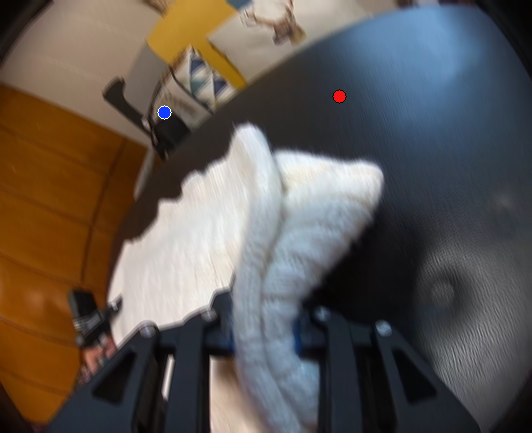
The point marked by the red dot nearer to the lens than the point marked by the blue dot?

Yes.

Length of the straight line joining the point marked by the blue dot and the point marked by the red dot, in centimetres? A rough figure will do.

85 cm.

